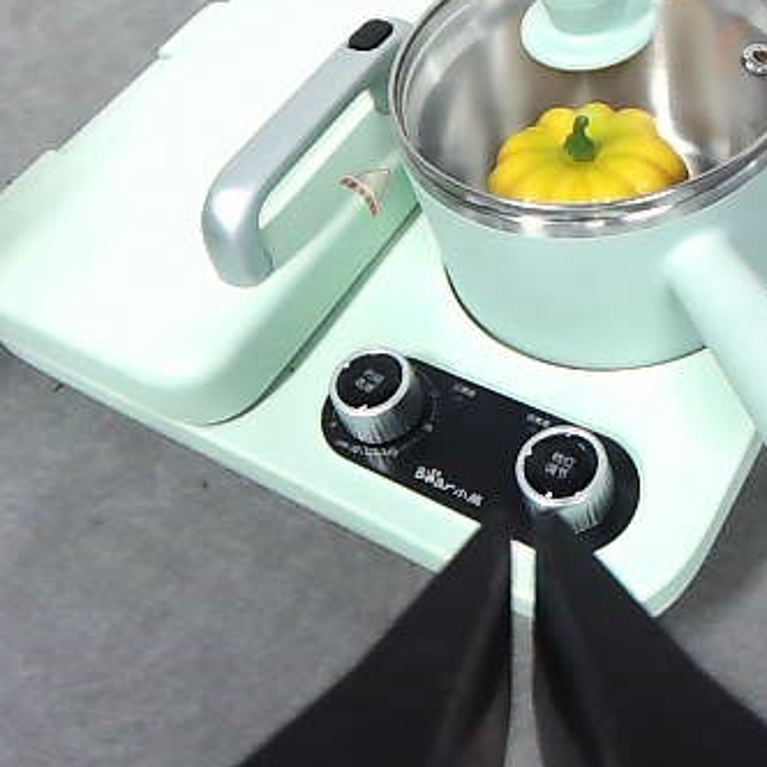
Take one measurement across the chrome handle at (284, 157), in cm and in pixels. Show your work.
Actual size ≈ 12.9 cm
Edge pixels: (215, 266), (374, 19)
Size in pixels = √((374 - 215)² + (266 - 19)²) = 294 px
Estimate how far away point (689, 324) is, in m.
0.385
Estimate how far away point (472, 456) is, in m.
0.388
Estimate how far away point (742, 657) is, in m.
0.384
